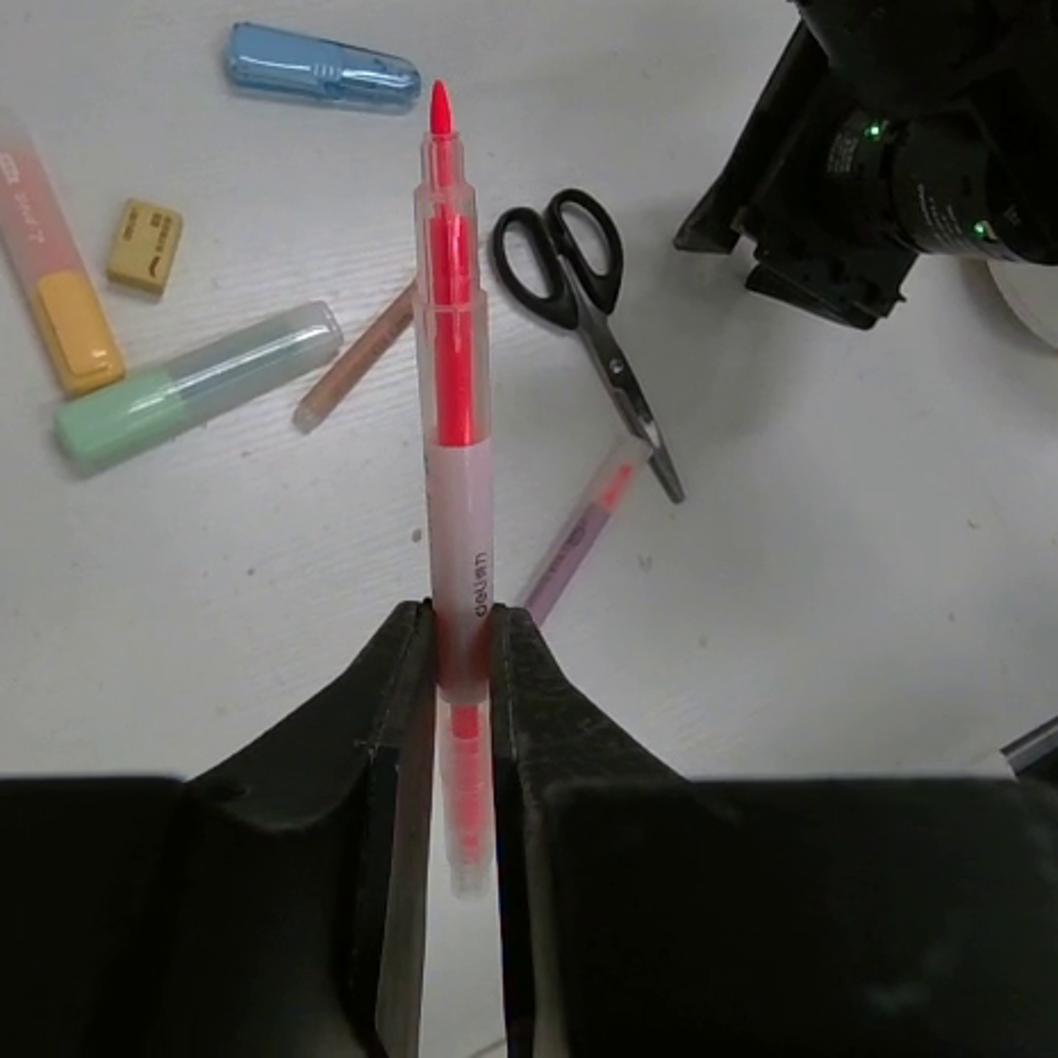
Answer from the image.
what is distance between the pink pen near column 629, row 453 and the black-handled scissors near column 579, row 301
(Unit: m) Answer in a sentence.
As the crow flies, the pink pen near column 629, row 453 to the black-handled scissors near column 579, row 301 is 0.075 meters.
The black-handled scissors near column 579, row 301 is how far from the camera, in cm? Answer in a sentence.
The camera sees the black-handled scissors near column 579, row 301 at a depth of 41.9 centimeters.
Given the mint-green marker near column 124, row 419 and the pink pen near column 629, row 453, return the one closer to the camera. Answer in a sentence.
The nearer to the camera, of the mint-green marker near column 124, row 419 and the pink pen near column 629, row 453, is the mint-green marker.
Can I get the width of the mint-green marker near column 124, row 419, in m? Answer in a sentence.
The span of the mint-green marker near column 124, row 419 from edge to edge is 0.026 meters.
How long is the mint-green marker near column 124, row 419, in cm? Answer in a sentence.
Tip to tip, the mint-green marker near column 124, row 419 measures about 11.7 centimeters.
